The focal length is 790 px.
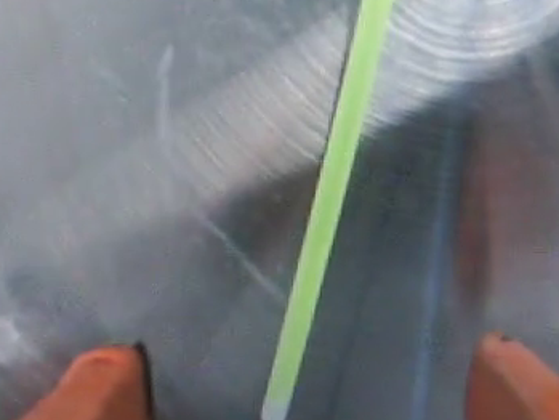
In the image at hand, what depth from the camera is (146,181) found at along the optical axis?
14.7cm

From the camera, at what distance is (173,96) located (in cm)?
14.0

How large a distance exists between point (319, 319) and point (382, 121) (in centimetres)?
4.0

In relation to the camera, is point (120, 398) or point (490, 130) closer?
point (120, 398)

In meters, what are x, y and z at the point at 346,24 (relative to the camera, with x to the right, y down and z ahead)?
(0.011, -0.031, 0.131)

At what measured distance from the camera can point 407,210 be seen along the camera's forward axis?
0.141 m

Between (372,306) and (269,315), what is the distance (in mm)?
20

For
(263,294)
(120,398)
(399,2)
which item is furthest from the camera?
(263,294)

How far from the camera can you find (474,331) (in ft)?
0.479

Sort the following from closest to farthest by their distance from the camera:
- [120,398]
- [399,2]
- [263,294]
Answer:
[120,398]
[399,2]
[263,294]

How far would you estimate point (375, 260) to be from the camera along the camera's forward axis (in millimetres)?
145

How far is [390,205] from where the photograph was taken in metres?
0.141

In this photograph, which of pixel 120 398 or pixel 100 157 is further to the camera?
pixel 100 157

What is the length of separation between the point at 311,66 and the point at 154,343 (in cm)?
6.4

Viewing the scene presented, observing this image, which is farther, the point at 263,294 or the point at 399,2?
the point at 263,294

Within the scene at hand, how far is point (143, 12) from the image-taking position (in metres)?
0.136

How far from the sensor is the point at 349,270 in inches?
5.75

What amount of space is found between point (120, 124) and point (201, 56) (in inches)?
0.78

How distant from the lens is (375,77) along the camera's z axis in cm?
13.3

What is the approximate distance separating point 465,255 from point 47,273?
3.15 inches

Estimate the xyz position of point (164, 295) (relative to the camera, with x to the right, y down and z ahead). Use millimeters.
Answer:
(-22, 17, 154)

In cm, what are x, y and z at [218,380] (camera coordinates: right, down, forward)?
(-1.2, 3.4, 15.8)
